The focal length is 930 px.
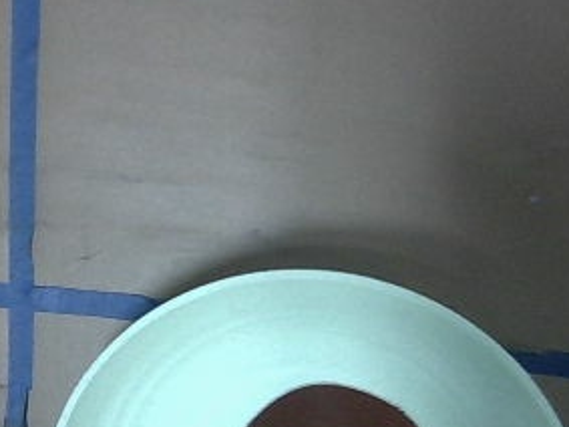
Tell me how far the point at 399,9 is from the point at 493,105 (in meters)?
0.046

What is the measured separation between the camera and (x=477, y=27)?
31.6 cm

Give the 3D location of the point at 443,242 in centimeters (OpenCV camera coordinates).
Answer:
(5.6, 1.0, 33.1)

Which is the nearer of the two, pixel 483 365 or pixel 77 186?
pixel 483 365

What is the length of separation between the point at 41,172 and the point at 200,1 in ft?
0.282

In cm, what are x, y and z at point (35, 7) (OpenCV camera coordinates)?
(-8.8, -7.3, 33.2)

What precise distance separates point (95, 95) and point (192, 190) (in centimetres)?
4.8

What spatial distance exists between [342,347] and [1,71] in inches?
6.26

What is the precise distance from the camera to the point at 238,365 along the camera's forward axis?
344mm

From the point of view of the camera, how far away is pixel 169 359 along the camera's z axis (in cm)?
34.3

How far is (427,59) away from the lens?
0.320 metres

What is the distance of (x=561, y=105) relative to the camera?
317mm

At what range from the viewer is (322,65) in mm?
324

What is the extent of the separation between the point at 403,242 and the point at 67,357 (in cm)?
13.6

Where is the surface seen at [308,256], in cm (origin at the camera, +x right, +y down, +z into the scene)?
(0.9, 1.6, 33.8)

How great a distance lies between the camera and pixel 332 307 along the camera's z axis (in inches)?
12.96

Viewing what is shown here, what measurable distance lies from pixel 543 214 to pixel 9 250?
19.7 cm

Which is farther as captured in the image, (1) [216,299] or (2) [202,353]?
(2) [202,353]

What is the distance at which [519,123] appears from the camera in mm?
320

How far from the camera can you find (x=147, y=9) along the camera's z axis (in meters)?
0.328
